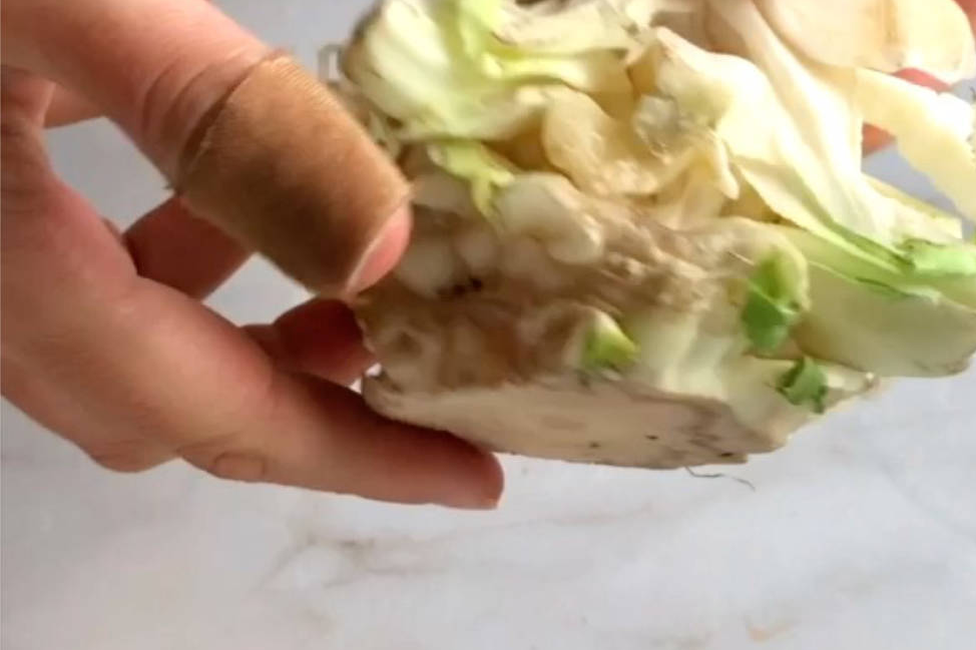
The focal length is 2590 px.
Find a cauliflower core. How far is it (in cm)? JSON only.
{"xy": [677, 166], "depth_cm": 41.8}
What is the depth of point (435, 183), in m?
0.422
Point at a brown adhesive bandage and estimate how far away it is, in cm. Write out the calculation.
Position in the image: (291, 176)
Endpoints: (226, 96), (361, 259)
Size in pixels = √((361 − 226)² + (259 − 96)²) = 212 px
Real size ≈ 3.0 cm
Distance from the camera = focal length × real size / size in pixels = 2590 × 3.0 / 212 = 36.7 cm
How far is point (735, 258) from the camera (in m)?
0.411
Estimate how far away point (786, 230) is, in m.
0.418
